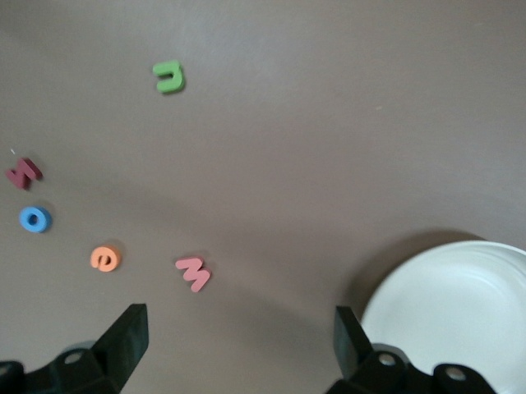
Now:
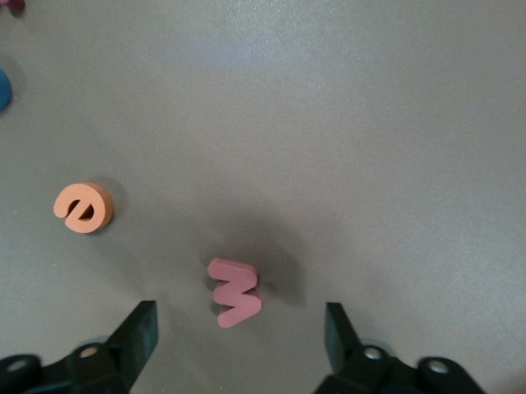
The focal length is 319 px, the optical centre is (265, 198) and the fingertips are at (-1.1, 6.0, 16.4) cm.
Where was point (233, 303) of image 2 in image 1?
[194, 277]
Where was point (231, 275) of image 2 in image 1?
[188, 264]
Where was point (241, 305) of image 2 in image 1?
[199, 277]
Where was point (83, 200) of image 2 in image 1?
[103, 255]
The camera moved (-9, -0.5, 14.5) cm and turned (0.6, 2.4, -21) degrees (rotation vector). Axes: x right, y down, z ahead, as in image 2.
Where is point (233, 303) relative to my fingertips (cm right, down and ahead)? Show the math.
In image 1: (194, 277)
Lens distortion: small
With the camera's turn undone = (194, 277) rotated by (-0.6, -2.4, 21) degrees = (155, 248)
Parallax in x = 155 - 233 = -78 px
Pixels from centre = 155 - 265 = -110 px
Depth = (focal length × move right - pixels from centre × move ahead) / parallax = (319 × (-9) - (-110) × 14.5) / (-78) = (-2871 - (-1595)) / (-78) = -1276 / (-78) = 16.4 cm
Right of the camera = (x - centre x) × depth / focal length = (233 - 265) × 16.4 / 319 = -1.6 cm
Down from the camera = (y - centre y) × depth / focal length = (303 - 198) × 16.4 / 319 = 5.4 cm
From the fingertips = (right, down, depth) - fingertips = (-1.6, 5.4, 16.4) - (-1.1, 6.0, 16.4) = (-0.5, -0.6, 0.0) cm
Would the fingertips close on that exact spot? yes
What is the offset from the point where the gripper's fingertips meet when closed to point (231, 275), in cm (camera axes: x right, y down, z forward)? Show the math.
In image 1: (188, 264)
Lens distortion: small
With the camera's turn undone = (188, 264) rotated by (-0.6, -2.4, 21) degrees = (154, 233)
Parallax in x = 154 - 231 = -77 px
Pixels from centre = 154 - 265 = -111 px
Depth = (focal length × move right - pixels from centre × move ahead) / parallax = (319 × (-9) - (-111) × 14.5) / (-77) = (-2871 - (-1609.5)) / (-77) = -1261.5 / (-77) = 16.4 cm
Right of the camera = (x - centre x) × depth / focal length = (231 - 265) × 16.4 / 319 = -1.7 cm
Down from the camera = (y - centre y) × depth / focal length = (275 - 198) × 16.4 / 319 = 4.0 cm
From the fingertips = (right, down, depth) - fingertips = (-1.7, 4.0, 16.4) - (-1.1, 6.0, 16.4) = (-0.6, -2.0, 0.0) cm
Would the fingertips close on that exact spot? no
